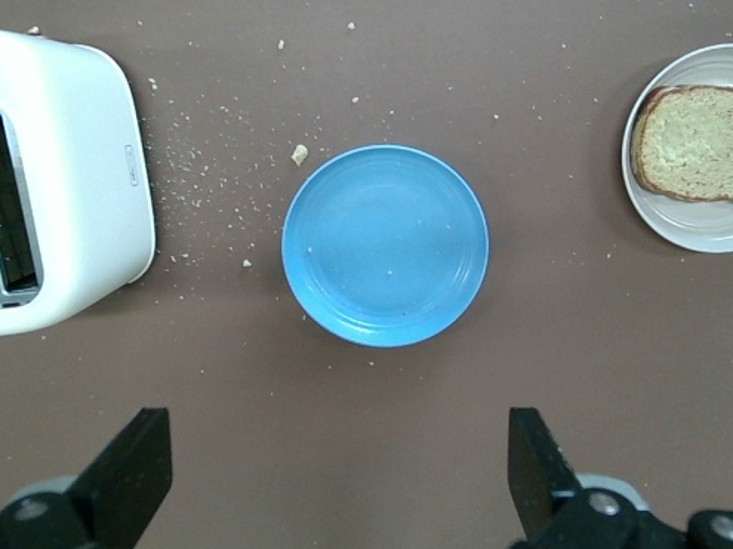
the blue plate at x=385, y=243 est. width:
0.201 meters
camera range to the blue plate at x=385, y=243:
0.569 meters
range the beige plate at x=729, y=231 to the blue plate at x=385, y=243:
0.340 meters
